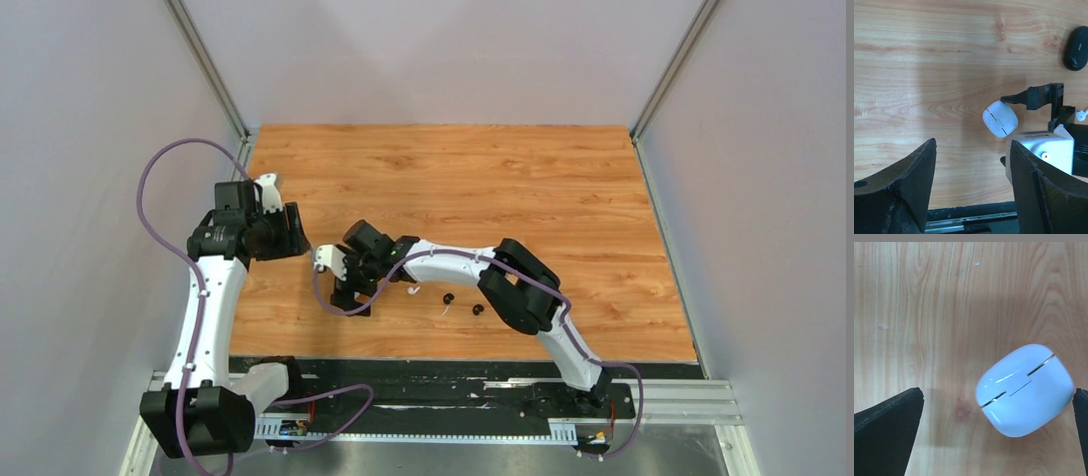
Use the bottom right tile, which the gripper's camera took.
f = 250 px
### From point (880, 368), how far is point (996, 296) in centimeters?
roughly 9.0 cm

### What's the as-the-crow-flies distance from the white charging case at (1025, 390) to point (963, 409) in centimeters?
roughly 5.1 cm

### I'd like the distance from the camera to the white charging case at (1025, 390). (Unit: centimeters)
roughly 13.1 cm

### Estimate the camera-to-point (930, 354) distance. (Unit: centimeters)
roughly 16.9 cm

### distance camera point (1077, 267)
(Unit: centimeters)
roughly 14.9 cm

